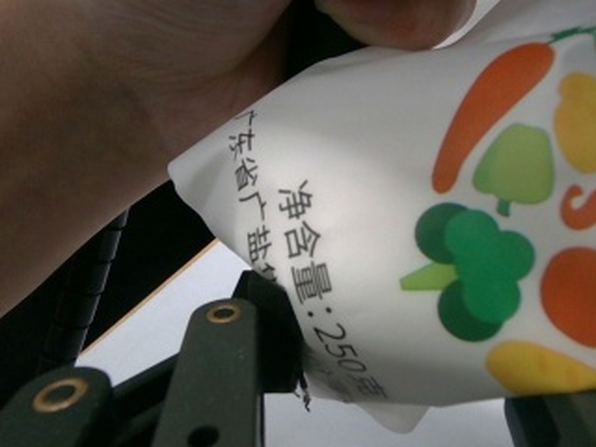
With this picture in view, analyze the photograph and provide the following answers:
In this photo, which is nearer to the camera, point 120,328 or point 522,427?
point 522,427

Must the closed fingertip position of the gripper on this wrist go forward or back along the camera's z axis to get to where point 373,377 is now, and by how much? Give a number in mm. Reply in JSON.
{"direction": "back", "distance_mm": 38}

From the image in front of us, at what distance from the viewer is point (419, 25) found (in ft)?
0.278

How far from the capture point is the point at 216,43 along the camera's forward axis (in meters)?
0.100

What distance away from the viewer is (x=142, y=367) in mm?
330

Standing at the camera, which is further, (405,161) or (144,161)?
(144,161)

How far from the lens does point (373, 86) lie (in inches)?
2.86

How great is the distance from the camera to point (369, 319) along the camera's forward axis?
0.068 metres

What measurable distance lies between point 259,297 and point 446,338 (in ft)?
0.120

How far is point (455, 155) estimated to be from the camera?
0.063 m

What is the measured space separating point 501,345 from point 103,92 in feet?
0.358

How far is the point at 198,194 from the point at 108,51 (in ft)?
0.146

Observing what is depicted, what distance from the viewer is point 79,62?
104 millimetres

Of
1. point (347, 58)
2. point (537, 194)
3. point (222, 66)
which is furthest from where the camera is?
point (222, 66)

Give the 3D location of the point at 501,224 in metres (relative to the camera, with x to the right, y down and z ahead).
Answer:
(0.031, 0.000, 0.060)

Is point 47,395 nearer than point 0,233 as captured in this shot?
Yes

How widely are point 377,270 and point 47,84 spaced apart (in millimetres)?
94

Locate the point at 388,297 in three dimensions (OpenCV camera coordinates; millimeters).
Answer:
(15, 12, 66)

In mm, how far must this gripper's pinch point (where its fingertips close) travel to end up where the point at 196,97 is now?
62

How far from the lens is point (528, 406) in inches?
2.38

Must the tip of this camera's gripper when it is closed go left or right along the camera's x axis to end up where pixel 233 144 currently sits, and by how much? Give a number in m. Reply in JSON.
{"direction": "left", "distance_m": 0.031}

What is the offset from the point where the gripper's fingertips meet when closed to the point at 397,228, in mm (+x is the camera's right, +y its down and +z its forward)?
(-1, -6, -45)

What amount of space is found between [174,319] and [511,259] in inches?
13.54

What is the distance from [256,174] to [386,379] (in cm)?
4.6

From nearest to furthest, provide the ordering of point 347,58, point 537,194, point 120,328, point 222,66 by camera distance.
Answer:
point 537,194
point 347,58
point 222,66
point 120,328

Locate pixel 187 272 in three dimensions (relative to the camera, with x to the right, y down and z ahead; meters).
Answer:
(-0.112, 0.051, 0.426)

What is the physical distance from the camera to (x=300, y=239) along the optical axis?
7.5cm
